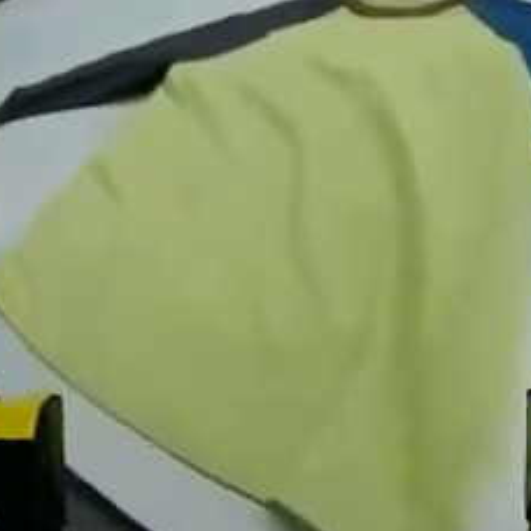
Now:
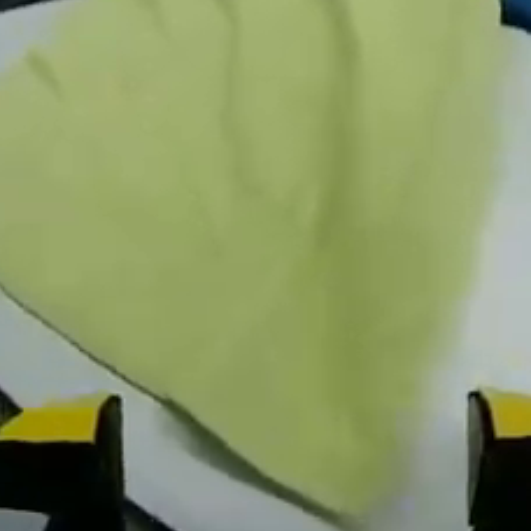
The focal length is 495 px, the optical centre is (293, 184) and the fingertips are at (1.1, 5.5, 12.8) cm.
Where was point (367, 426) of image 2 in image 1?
[435, 506]
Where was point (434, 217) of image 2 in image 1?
[487, 336]
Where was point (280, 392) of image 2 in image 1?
[365, 491]
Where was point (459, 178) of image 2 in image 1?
[509, 301]
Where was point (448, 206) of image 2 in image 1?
[499, 326]
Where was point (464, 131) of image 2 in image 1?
[513, 260]
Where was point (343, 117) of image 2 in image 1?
[398, 242]
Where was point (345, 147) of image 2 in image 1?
[406, 276]
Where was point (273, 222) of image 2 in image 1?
[340, 344]
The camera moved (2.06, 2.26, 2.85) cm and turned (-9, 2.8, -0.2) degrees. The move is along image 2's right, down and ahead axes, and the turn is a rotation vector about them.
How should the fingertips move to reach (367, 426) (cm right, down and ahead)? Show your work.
Match in image 1: (435, 506)
Lens distortion: too large to triangulate
Estimated depth ≈ 12.6 cm
Right of the camera ≈ 2.1 cm
Down from the camera ≈ 6.8 cm
Offset = (right, down, depth) - fingertips = (2.1, 6.8, 12.6) - (1.1, 5.5, 12.8) = (1.0, 1.3, -0.2) cm
Between the fingers? maybe
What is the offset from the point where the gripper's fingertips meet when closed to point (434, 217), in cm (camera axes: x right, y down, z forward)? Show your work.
Match in image 1: (487, 336)
Lens distortion: too large to triangulate
Estimated depth ≈ 16.1 cm
Right of the camera = (x - centre x) * depth / focal length = (434 - 293) * 16.1 / 495 = 4.6 cm
Down from the camera = (y - centre y) * depth / focal length = (217 - 184) * 16.1 / 495 = 1.1 cm
Offset = (right, down, depth) - fingertips = (4.6, 1.1, 16.1) - (1.1, 5.5, 12.8) = (3.5, -4.4, 3.3) cm
Between the fingers? no
